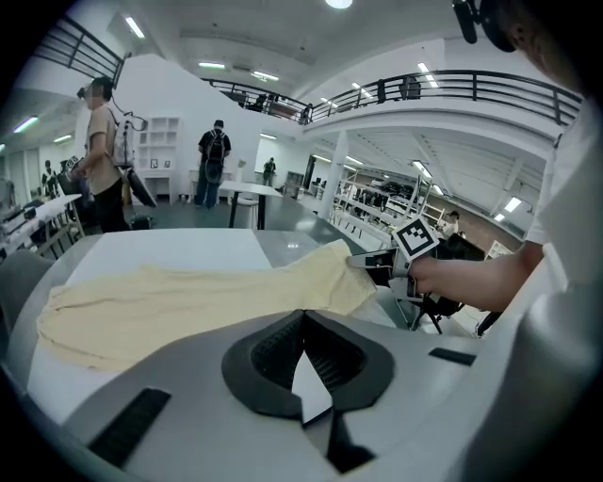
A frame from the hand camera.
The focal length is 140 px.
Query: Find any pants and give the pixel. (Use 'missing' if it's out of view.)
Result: [189, 302]
